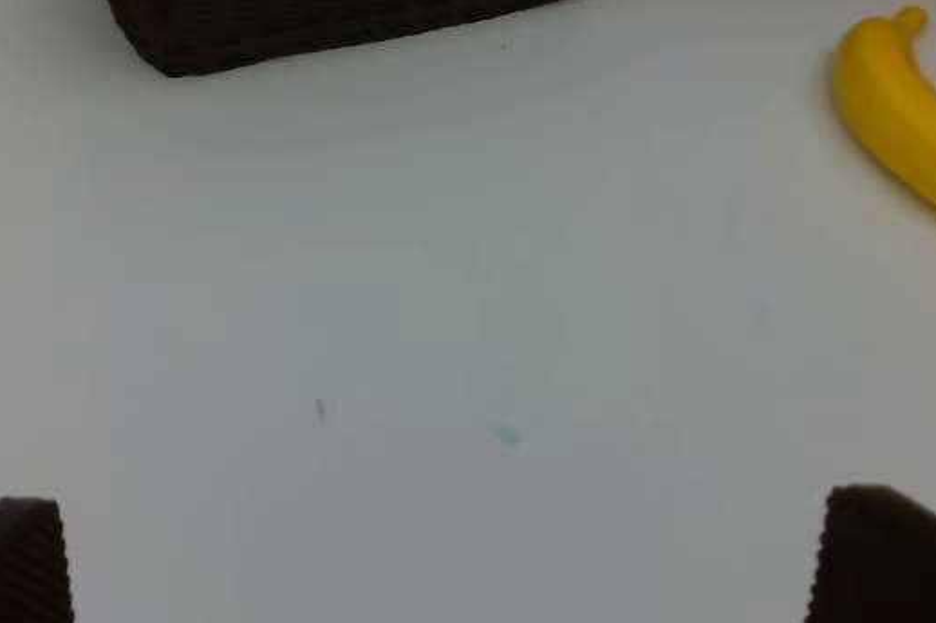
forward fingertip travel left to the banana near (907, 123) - 12 in.
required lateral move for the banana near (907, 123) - Right.
